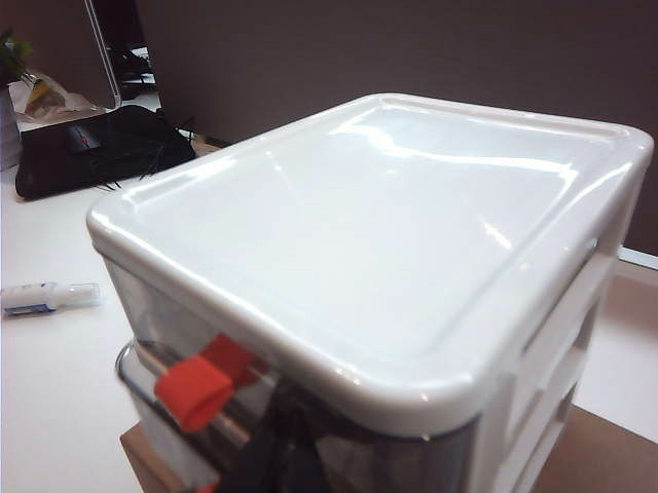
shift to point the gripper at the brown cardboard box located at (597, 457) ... right 138 mm, down 130 mm
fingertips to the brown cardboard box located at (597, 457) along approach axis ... 84 mm
